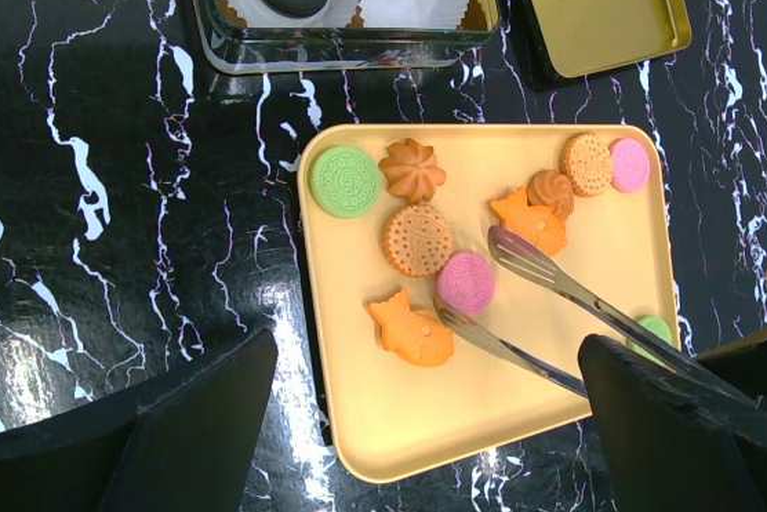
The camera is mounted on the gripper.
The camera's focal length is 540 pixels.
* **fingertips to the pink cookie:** 218 millimetres
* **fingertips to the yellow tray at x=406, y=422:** 214 millimetres
